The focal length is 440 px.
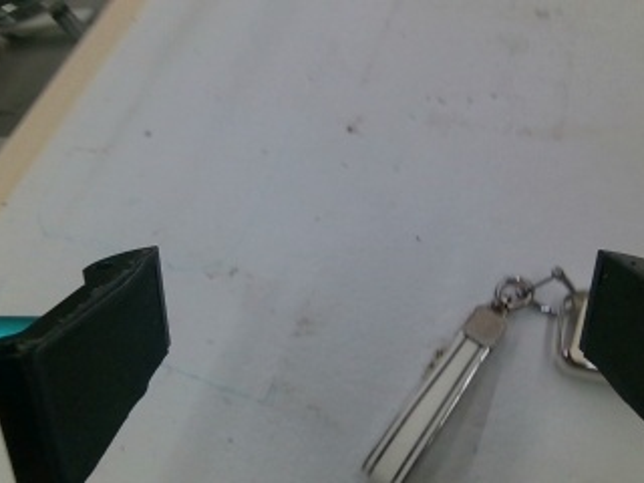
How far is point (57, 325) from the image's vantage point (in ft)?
0.202

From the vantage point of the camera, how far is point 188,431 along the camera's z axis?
213 mm

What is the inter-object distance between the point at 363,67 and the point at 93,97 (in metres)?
0.223

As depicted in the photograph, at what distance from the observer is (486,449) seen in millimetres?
178

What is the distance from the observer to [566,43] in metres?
0.263

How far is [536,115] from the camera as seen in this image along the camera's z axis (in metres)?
0.245

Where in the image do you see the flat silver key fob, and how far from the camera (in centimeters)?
(431, 397), 19.2 centimeters

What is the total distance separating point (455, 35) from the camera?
288mm

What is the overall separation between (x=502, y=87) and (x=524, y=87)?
0.012m

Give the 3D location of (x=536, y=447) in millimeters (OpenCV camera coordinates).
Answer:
(87, 84, 174)

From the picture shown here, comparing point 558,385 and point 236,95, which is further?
point 236,95

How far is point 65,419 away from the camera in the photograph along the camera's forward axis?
60 millimetres

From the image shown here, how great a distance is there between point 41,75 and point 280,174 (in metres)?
1.674

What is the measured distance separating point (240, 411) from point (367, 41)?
0.254 metres

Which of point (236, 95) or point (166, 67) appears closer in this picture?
point (236, 95)

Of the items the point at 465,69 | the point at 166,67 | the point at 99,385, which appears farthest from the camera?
the point at 166,67

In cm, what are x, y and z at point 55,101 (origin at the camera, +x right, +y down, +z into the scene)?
(-24.3, -12.8, 39.7)

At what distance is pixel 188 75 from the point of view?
33.9cm

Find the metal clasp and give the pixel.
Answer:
(570,333)
